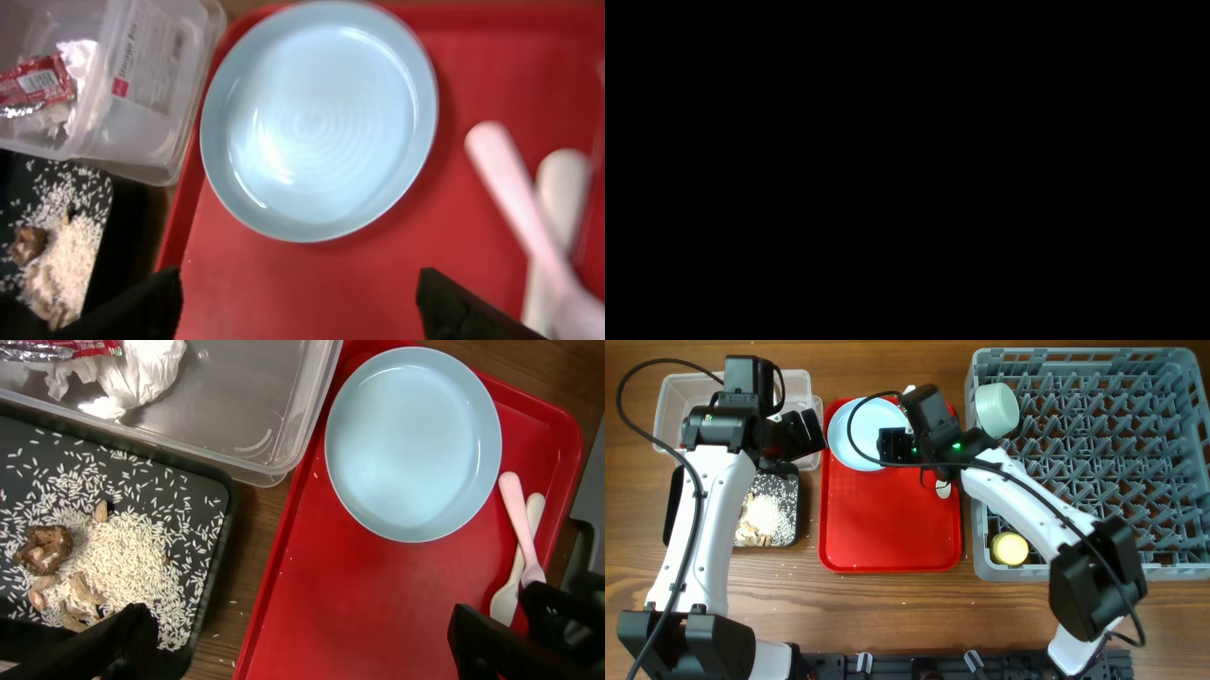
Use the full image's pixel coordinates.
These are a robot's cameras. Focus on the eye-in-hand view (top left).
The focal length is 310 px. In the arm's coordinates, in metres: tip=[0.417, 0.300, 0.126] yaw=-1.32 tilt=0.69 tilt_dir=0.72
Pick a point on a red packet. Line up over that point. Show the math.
Red packet: pixel (34, 80)
Going straight down, the gripper lands at: (365, 249)
Gap right in the image ≈ -0.330 m
Gap up in the image ≈ 0.164 m
Image right, in the arm's axes = (cos(yaw), sin(yaw)) = (cos(-1.32), sin(-1.32)) = (0.248, -0.969)
Image up, in the arm's axes = (-sin(yaw), cos(yaw)) = (0.969, 0.248)
Move = gap right · image right + gap up · image up = -0.330 · (0.248, -0.969) + 0.164 · (0.969, 0.248) = (0.077, 0.360) m
Goal = tip + move = (0.417, 0.300) + (0.077, 0.360) = (0.494, 0.660) m
Distance to move = √(0.077² + 0.360²) = 0.368 m
Lined up before moving (within 0.02 m)? 0.368 ≥ 0.02, so no
